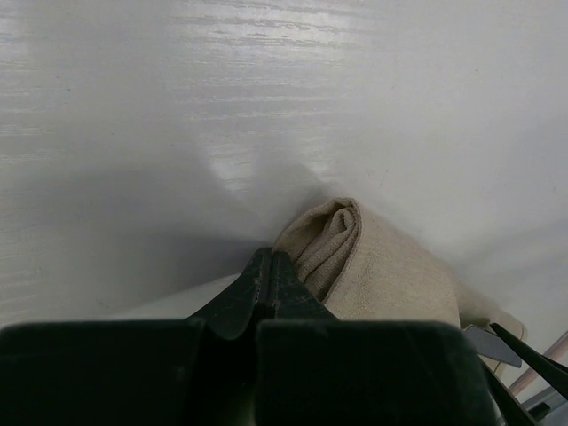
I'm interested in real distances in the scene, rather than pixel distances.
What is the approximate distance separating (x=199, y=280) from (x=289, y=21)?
98mm

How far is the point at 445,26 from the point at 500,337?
7.54 inches

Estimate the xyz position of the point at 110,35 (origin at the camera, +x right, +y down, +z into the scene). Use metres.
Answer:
(-0.046, -0.048, 0.090)

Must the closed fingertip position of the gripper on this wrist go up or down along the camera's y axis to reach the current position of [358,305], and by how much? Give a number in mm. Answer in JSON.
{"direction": "down", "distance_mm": 21}

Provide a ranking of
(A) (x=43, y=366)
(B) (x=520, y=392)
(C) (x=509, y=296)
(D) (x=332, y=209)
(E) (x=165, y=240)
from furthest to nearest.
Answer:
(B) (x=520, y=392)
(C) (x=509, y=296)
(D) (x=332, y=209)
(E) (x=165, y=240)
(A) (x=43, y=366)

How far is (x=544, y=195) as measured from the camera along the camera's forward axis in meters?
0.23

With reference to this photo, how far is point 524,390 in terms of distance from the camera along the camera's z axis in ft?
1.48

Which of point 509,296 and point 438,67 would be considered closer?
point 438,67

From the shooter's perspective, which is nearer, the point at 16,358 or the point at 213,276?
the point at 16,358

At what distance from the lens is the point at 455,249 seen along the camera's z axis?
21.5 cm

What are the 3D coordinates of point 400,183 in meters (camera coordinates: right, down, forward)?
(0.054, -0.017, 0.165)

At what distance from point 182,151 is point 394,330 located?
96 mm

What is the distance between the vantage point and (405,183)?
6.57 inches

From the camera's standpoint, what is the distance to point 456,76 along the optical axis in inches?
5.93

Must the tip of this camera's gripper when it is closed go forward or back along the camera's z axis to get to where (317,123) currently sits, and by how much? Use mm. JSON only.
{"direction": "back", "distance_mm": 19}

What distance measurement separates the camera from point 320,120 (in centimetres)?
13.0

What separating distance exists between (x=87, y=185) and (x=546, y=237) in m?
0.31

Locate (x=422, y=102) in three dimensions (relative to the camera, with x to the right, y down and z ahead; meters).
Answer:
(0.059, -0.050, 0.148)

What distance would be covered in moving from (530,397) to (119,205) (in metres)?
0.61

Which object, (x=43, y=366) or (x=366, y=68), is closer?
(x=43, y=366)

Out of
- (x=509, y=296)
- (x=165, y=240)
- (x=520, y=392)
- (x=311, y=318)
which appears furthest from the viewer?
(x=520, y=392)

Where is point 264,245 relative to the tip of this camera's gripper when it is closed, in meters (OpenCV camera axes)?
(-0.003, -0.005, -0.004)

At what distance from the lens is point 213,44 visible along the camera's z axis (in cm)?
10.2

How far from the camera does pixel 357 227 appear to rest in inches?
5.62

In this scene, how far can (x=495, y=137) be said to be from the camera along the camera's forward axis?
7.16 inches

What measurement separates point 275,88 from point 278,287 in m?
0.07

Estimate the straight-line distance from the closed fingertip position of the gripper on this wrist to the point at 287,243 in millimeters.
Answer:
9
